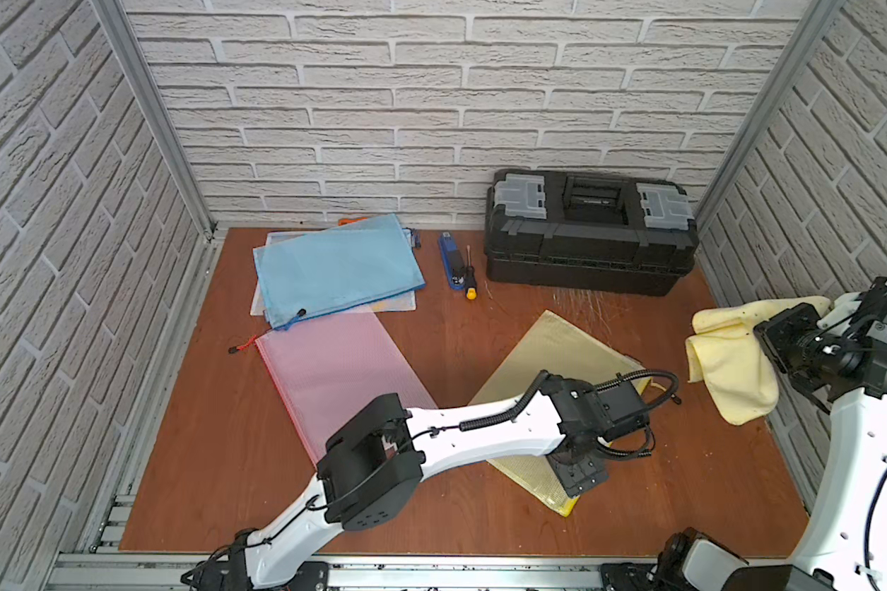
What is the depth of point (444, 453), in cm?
51.8
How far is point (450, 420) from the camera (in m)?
0.534
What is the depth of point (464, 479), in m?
0.864
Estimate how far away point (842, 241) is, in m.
0.827
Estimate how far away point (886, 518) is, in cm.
40.5
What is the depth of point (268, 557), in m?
0.609
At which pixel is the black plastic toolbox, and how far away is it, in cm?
(601, 232), 99.8 cm
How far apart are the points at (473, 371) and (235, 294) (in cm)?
53.7
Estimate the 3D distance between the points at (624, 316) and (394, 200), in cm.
57.8
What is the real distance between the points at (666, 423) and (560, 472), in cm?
31.6
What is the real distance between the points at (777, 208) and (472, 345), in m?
0.645
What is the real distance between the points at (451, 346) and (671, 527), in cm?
47.7
